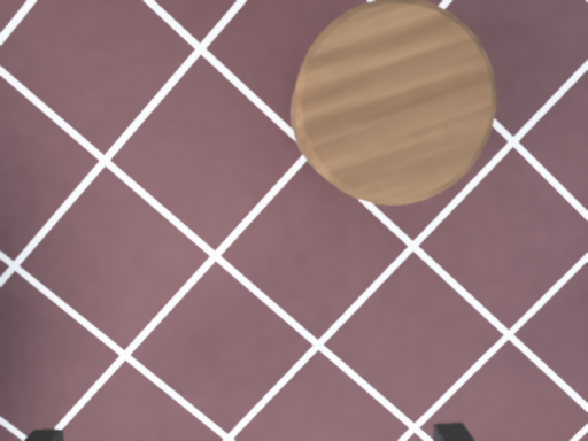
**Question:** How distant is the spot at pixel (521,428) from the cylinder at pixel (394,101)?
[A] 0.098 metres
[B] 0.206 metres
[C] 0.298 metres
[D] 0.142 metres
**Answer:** A

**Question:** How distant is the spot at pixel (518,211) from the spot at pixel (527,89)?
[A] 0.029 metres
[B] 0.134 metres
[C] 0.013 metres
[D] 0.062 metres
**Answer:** A

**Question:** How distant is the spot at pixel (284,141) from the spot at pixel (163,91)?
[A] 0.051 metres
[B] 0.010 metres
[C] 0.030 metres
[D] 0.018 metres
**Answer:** C

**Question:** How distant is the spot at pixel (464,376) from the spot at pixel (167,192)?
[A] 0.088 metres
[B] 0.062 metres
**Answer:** A

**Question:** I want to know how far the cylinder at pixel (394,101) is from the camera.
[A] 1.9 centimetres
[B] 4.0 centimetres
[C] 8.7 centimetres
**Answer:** C

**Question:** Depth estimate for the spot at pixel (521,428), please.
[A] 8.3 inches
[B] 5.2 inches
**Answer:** B

